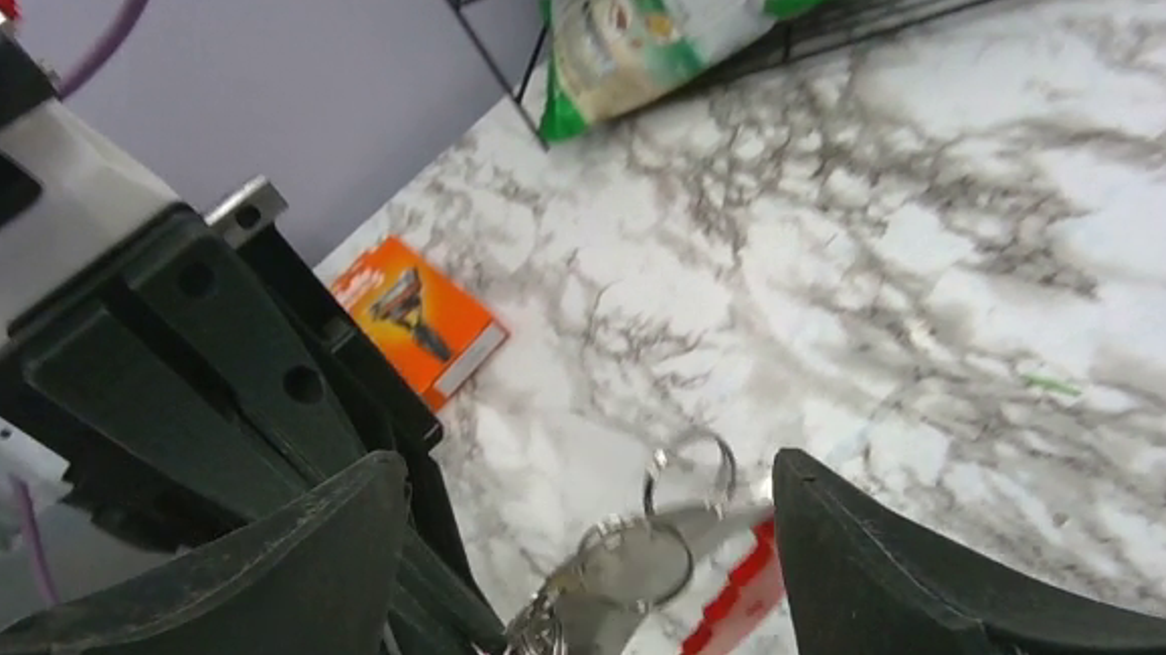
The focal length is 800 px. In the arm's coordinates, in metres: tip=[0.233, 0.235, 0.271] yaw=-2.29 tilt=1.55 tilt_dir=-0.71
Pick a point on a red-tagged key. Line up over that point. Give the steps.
Red-tagged key: at (748, 597)
Spot straight below the gripper: (691, 577)
Gap right in the image ≈ 0.003 m
Gap up in the image ≈ 0.008 m, after correcting for the viewing angle (in raw pixels, the point is below the landing spot)
Image right, in the arm's axes = (cos(yaw), sin(yaw)) = (cos(-2.29), sin(-2.29)) = (-0.659, -0.752)
Image up, in the arm's axes = (-sin(yaw), cos(yaw)) = (0.752, -0.659)
Move = gap right × image right + gap up × image up = 0.003 × (-0.659, -0.752) + 0.008 × (0.752, -0.659) = (0.004, -0.008) m
Goal = tip + move = (0.233, 0.235) + (0.004, -0.008) = (0.237, 0.227) m
Length of the move = √(0.004² + (-0.008)²) = 0.009 m
Lined up before the move (within 0.02 m)? 0.009 < 0.02, so yes
